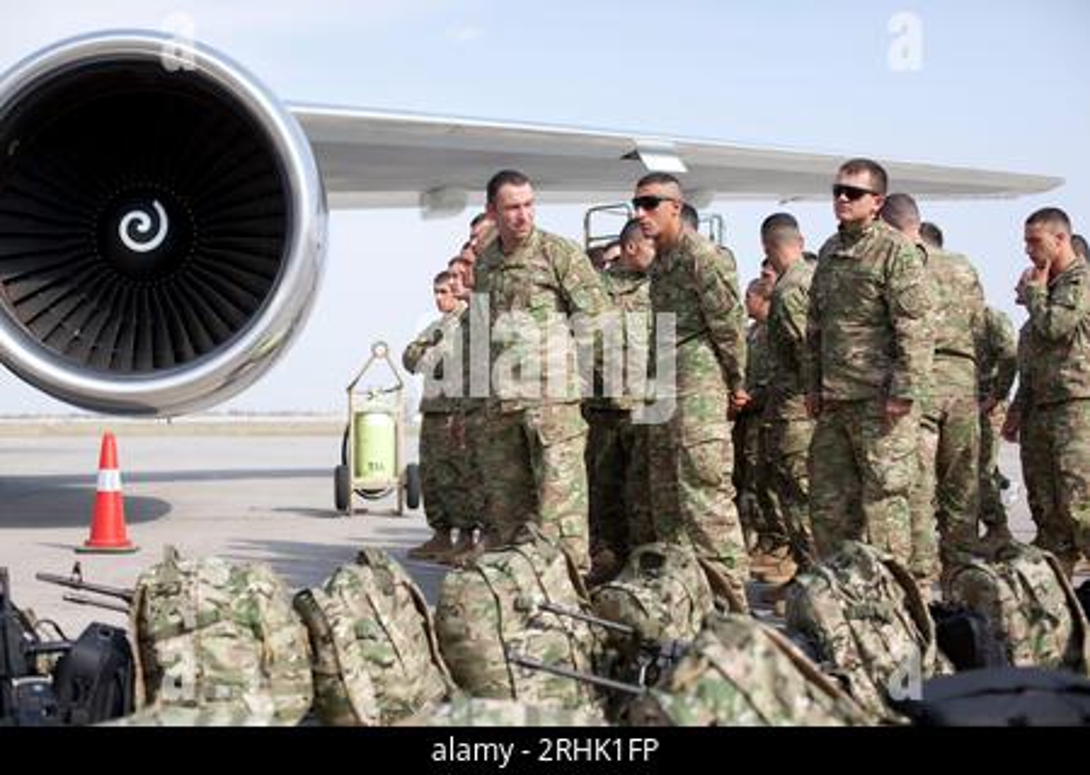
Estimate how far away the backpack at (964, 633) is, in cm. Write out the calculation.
Edge pixels: (937, 645), (1006, 645)
Physical size ≈ 18.0 cm
Size in the image = 1006 - 937 = 69 px
Focal length ≈ 1680 px
Depth = focal length * physical size / size in the image = 1680 * 18.0 / 69 = 438.3 cm
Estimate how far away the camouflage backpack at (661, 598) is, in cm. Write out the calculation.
Edge pixels: (591, 594), (713, 594)
Physical size ≈ 31.9 cm
Size in the image = 713 - 591 = 122 px
Depth = focal length * physical size / size in the image = 1680 * 31.9 / 122 = 439.3 cm
